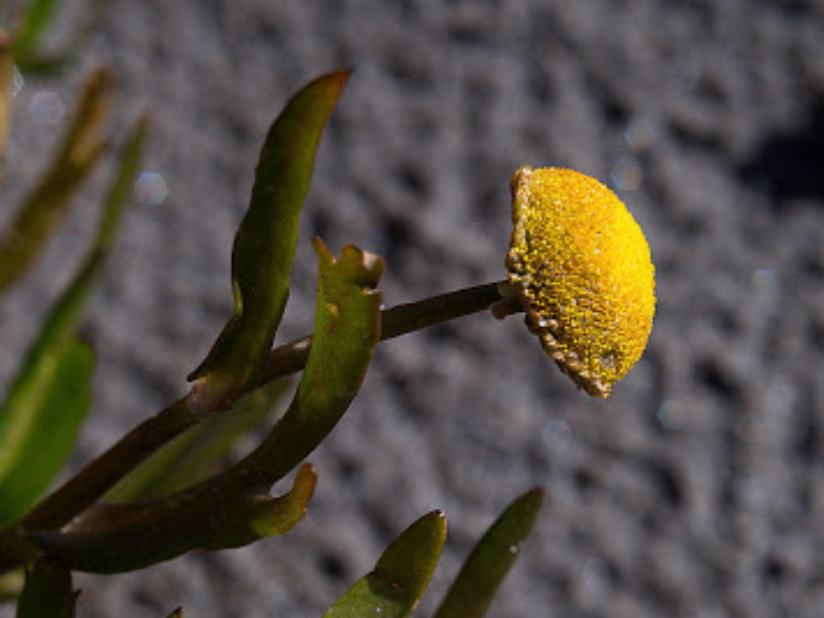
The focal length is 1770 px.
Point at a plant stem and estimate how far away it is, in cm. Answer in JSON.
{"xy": [394, 325], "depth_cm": 6.9}
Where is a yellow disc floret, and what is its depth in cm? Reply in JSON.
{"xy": [582, 274], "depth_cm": 6.7}
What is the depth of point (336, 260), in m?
0.066
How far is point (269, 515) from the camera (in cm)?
7.1
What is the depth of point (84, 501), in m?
0.075
